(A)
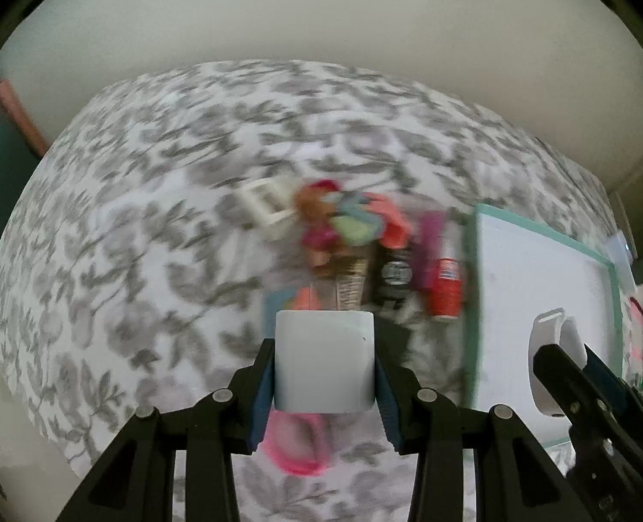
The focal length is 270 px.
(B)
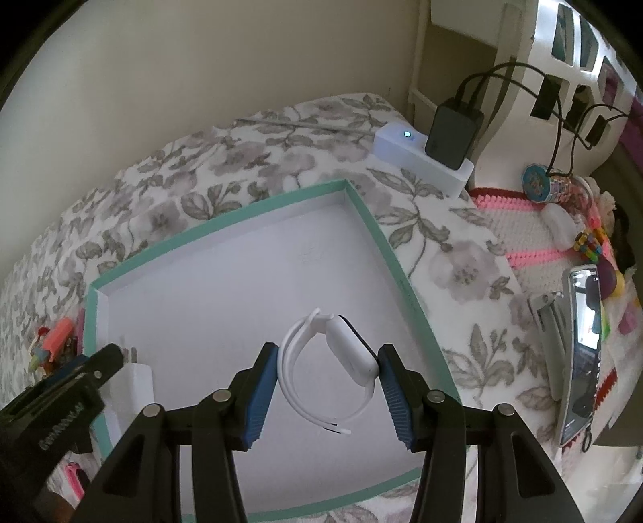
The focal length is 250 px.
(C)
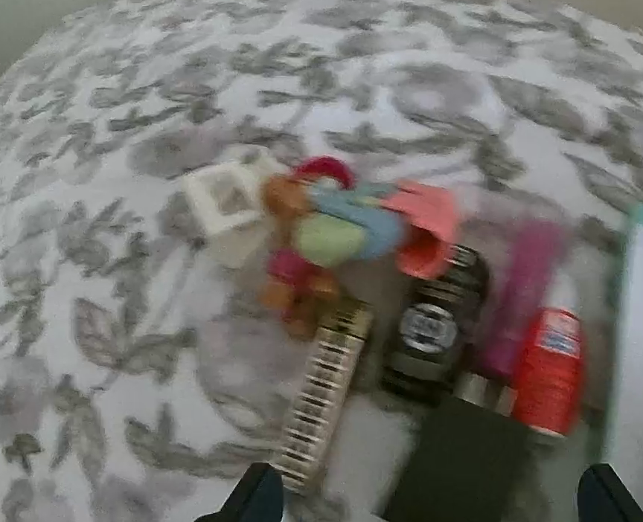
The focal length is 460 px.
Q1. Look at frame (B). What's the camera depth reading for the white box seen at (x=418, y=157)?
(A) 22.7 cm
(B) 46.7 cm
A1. A

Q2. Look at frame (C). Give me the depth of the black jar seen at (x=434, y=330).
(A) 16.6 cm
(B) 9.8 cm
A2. A

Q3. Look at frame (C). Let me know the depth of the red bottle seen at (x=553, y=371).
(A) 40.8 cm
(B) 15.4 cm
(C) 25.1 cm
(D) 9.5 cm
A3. B

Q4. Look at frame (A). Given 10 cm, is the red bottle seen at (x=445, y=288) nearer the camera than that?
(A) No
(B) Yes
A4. A

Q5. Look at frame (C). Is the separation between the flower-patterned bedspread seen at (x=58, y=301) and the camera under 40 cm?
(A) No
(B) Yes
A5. B

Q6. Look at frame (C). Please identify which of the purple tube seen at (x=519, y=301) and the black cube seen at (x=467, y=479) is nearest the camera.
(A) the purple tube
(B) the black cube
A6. B

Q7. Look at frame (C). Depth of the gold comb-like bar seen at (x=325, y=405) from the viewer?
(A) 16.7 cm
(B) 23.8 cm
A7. A

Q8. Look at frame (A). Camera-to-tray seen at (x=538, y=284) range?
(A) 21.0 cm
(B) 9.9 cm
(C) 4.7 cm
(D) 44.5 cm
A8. A

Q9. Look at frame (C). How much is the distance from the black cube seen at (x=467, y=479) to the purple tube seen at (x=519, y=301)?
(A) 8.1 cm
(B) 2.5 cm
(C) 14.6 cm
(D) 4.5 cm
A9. A

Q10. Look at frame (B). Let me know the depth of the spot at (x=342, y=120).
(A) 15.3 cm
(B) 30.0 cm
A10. B

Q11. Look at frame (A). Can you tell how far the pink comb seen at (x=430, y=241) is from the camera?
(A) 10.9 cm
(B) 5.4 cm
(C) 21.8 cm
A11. C

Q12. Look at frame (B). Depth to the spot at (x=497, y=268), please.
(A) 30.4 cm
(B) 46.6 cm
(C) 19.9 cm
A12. C

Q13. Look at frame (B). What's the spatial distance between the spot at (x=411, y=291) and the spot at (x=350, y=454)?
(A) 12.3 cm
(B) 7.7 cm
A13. A

